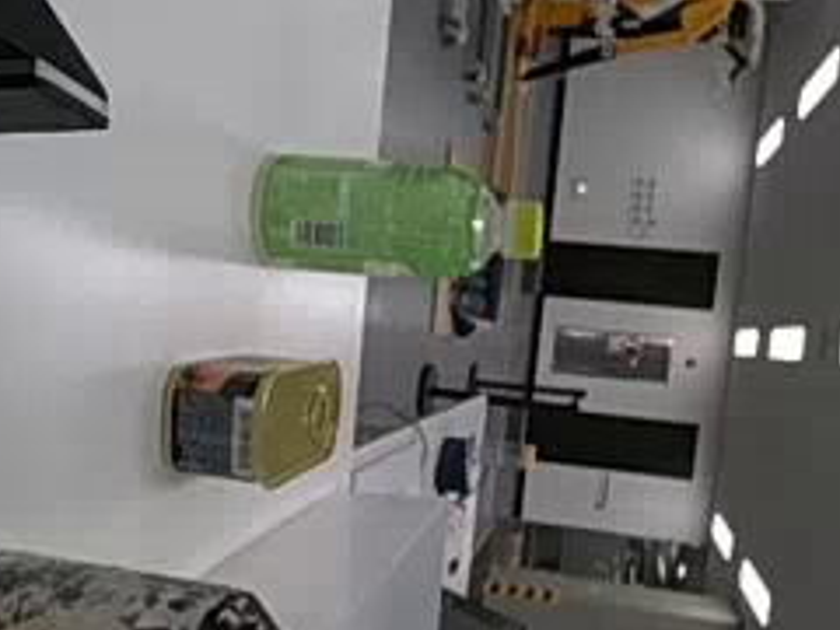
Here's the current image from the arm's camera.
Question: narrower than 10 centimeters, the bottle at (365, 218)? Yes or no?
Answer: Yes

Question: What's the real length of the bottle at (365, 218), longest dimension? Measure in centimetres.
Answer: 15.0 centimeters

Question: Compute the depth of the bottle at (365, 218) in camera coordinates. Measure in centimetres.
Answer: 38.8 centimeters

